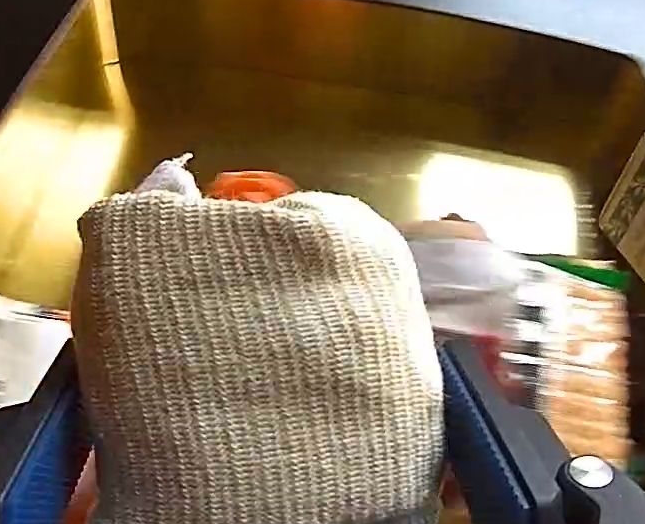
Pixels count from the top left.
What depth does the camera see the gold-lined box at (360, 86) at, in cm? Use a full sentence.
Seen from the camera, the gold-lined box at (360, 86) lies at a depth of 29.7 cm.
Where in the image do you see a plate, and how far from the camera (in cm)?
I can't see the plate here.
